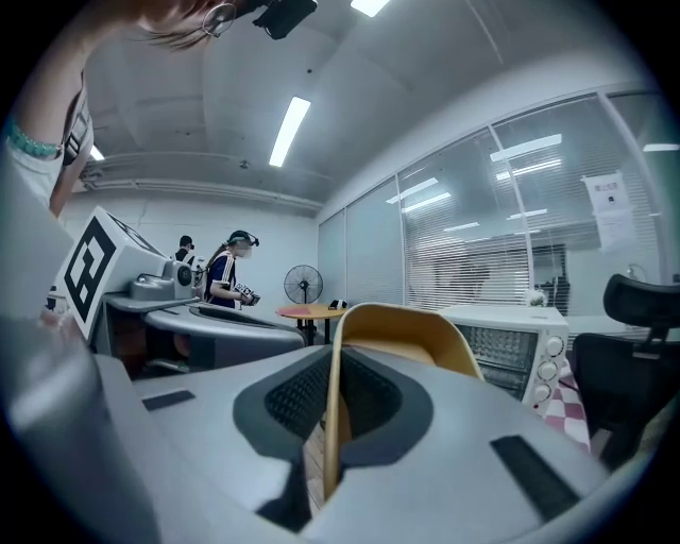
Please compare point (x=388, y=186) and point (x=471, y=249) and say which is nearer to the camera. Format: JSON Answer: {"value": "point (x=471, y=249)"}
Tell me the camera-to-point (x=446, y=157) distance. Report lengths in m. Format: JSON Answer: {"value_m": 1.13}
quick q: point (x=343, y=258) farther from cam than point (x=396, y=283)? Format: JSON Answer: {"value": true}
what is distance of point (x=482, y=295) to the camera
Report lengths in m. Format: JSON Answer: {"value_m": 0.93}
